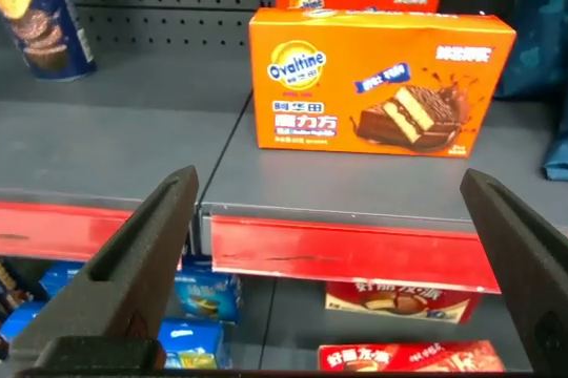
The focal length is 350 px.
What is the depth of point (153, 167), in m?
0.273
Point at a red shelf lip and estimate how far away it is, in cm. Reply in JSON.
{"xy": [268, 247], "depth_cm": 24.1}
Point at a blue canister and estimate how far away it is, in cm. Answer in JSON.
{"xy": [46, 27], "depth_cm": 35.2}
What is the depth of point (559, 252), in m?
0.086
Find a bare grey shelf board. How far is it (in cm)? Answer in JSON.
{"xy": [296, 185], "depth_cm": 26.1}
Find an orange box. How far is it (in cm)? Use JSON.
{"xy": [376, 80], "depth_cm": 25.8}
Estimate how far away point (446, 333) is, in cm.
62.3
